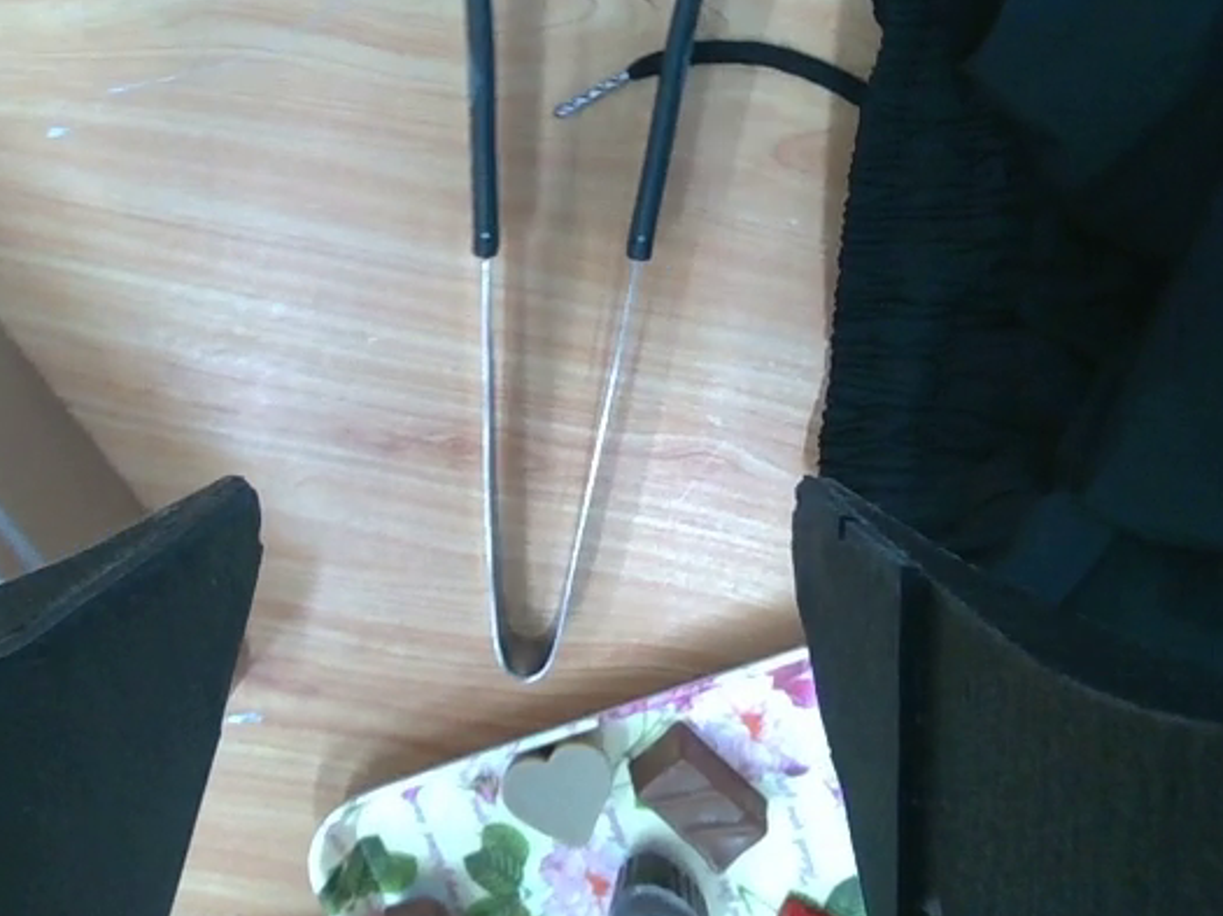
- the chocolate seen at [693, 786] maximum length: 36 mm
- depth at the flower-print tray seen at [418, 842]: 283 mm
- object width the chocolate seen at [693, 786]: 22 mm
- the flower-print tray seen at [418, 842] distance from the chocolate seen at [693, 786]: 81 mm
